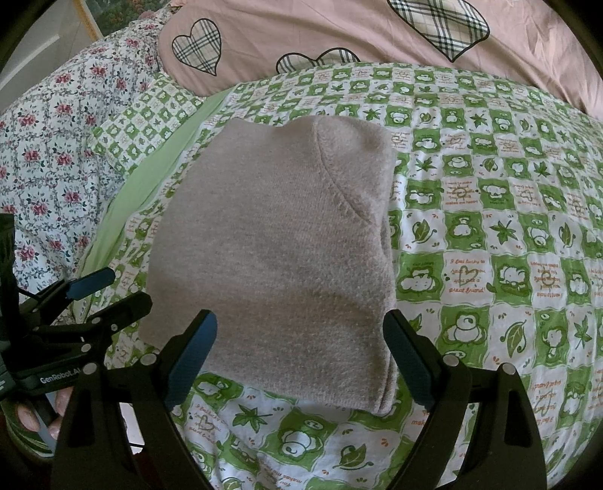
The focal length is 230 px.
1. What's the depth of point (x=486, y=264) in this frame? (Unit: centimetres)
Its depth is about 13.7 cm.
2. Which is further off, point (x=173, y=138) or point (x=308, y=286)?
Looks like point (x=173, y=138).
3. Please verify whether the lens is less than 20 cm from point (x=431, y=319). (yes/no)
yes
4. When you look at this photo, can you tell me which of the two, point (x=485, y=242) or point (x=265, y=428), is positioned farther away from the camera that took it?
Point (x=485, y=242) is more distant.
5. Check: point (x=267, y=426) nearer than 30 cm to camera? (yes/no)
yes
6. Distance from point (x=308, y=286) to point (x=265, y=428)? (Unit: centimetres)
Around 10.9 cm, point to point.
